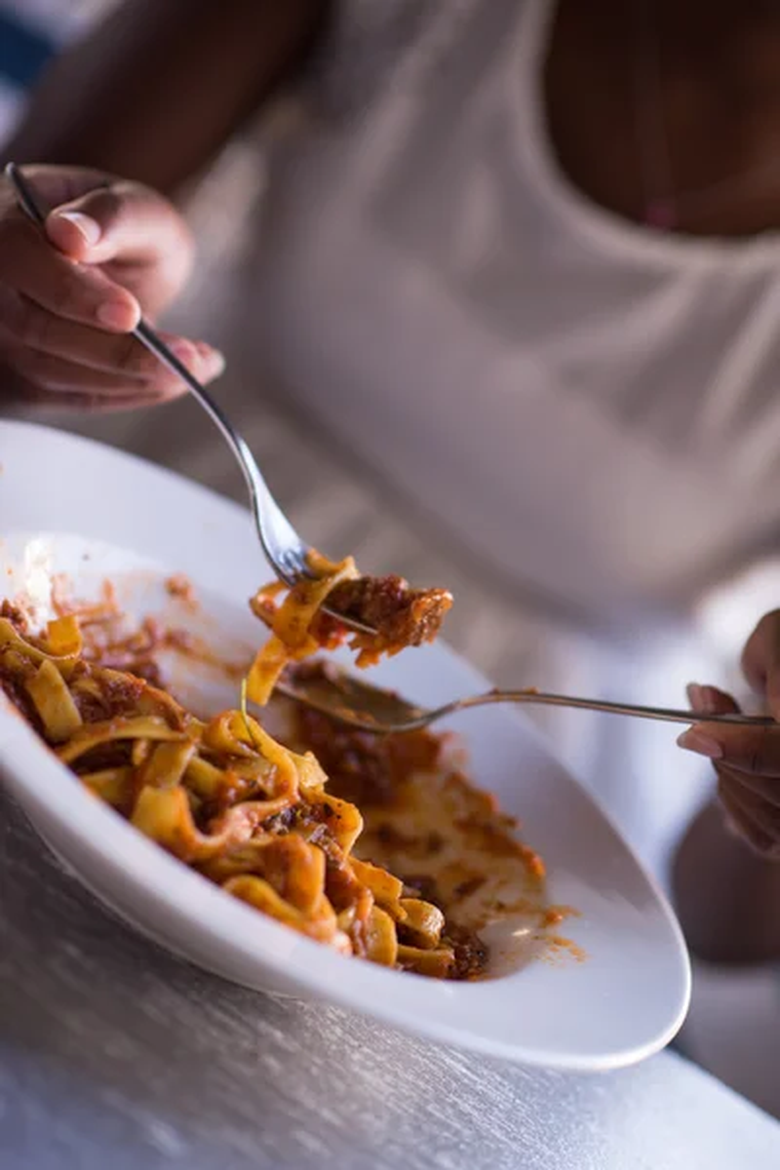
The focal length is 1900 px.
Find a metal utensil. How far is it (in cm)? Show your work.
Location: (414, 718)
Opposite edges: (277, 687), (773, 722)
Size in the image = √((773 − 277)² + (722 − 687)²) = 497 px
Real size ≈ 17.0 cm
Depth = focal length × real size ÷ size in the image = 1900 × 17.0 ÷ 497 = 65.0 cm
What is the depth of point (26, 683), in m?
0.53
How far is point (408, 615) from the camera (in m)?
0.61
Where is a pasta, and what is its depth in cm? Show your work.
Location: (326, 632)
Opposite edges: (260, 650), (451, 595)
Size in the image = √((451 − 260)² + (650 − 595)²) = 199 px
Real size ≈ 6.5 cm
Depth = focal length × real size ÷ size in the image = 1900 × 6.5 ÷ 199 = 62.1 cm
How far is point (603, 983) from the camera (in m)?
0.53
